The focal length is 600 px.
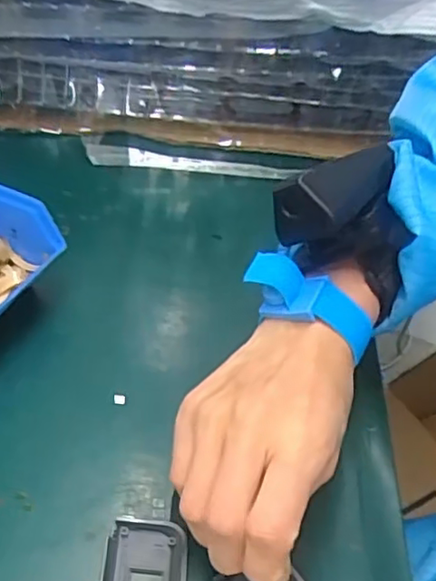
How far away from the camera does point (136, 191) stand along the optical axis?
1.671ft

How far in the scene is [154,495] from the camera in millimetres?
297

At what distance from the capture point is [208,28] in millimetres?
487

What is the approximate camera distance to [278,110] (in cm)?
54.8

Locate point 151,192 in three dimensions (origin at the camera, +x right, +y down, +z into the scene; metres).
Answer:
(-0.057, -0.079, 0.512)

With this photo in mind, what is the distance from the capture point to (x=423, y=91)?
1.207 feet

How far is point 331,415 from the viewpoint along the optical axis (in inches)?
10.20

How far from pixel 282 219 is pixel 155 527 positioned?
0.160 metres

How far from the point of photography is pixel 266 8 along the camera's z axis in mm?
467

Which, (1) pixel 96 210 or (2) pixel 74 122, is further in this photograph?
(2) pixel 74 122

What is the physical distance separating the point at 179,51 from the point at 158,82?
3.3 centimetres

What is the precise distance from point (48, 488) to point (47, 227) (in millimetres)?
160

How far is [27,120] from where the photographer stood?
21.48 inches

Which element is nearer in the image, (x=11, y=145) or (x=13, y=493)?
(x=13, y=493)

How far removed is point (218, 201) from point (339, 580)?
338 millimetres

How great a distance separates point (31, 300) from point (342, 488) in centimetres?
22.5

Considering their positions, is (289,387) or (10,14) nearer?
(289,387)

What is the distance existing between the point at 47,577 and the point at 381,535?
0.164 meters

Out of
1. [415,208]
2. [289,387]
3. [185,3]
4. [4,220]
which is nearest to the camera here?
[289,387]

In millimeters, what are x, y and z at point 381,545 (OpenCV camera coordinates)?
(79, 125, 293)

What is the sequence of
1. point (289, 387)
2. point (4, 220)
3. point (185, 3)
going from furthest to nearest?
point (185, 3) → point (4, 220) → point (289, 387)

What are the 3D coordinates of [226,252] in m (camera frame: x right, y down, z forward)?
(0.006, -0.033, 0.577)

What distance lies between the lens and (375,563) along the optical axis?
285 millimetres
